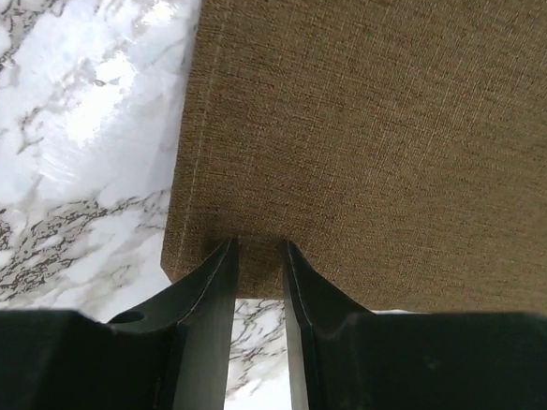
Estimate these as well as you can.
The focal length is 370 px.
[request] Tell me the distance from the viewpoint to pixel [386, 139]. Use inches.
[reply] Around 5.9 in.
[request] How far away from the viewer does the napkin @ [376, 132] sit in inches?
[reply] Somewhere near 5.8 in.
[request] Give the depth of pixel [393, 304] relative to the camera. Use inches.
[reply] It's 7.4 in away.
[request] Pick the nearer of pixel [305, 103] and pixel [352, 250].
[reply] That's pixel [305, 103].
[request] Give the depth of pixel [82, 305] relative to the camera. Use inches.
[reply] Approximately 6.7 in.
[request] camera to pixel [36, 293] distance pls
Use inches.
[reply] Somewhere near 6.4 in.
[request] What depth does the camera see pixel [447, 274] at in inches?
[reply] Estimated at 7.3 in.
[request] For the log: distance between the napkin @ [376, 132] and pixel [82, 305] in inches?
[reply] About 6.0 in apart.
